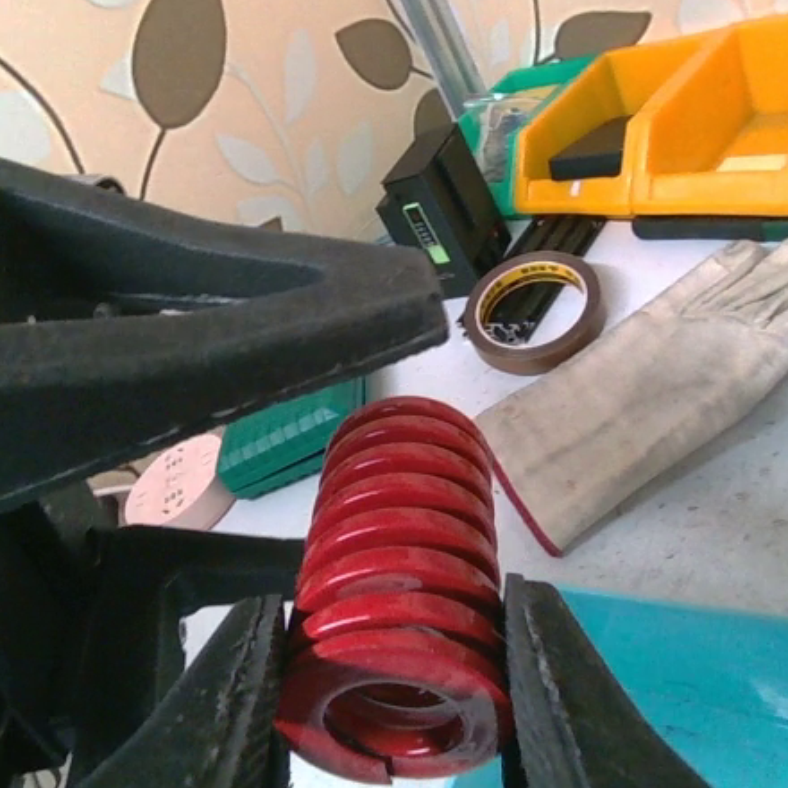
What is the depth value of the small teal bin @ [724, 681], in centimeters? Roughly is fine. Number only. 26
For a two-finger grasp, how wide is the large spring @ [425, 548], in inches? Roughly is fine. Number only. 1
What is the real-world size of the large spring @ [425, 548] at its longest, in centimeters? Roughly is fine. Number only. 6
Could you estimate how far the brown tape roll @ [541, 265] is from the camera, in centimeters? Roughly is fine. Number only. 51
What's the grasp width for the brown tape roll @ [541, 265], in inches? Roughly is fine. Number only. 4
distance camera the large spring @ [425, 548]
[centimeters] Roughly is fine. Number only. 9
